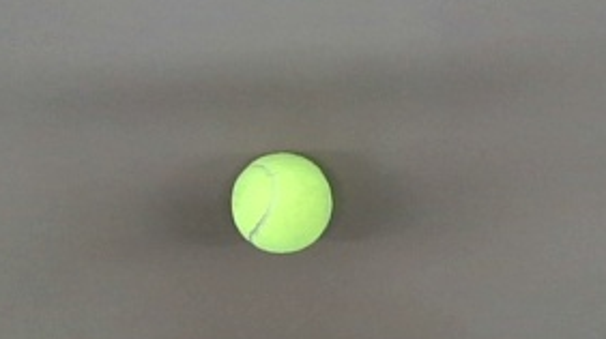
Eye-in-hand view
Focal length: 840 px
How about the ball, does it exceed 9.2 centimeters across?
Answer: No
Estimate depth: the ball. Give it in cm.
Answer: 50.9 centimeters
